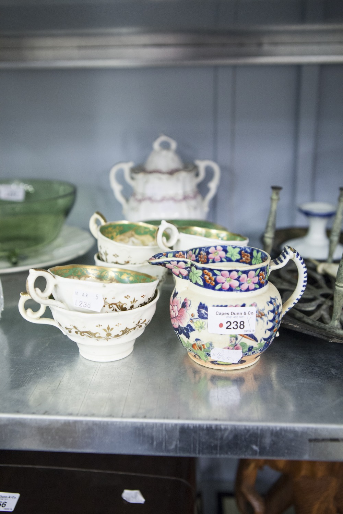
Question: How wide must the gripper open to fit around the white lidded sugar bowl near (165, 185)? Measure in inches.
Answer: 6.0

Question: Tell me how wide the blue and white floral jug near (227, 302) is. Measure in inches.
Answer: 5.6

Question: Which sits closer to the camera, the white lidded sugar bowl near (165, 185) or the white teacup with gilt decoration near (96, 328), in this frame?
Answer: white teacup with gilt decoration

Question: Please estimate the real-world length of the white teacup with gilt decoration near (96, 328), taking its longest visible dimension. Measure in inches.
Answer: 4.9

Question: Find which of the sugar bowl lid near (163, 156) and the blue and white floral jug near (227, 302) lies farther from the camera.
Answer: sugar bowl lid

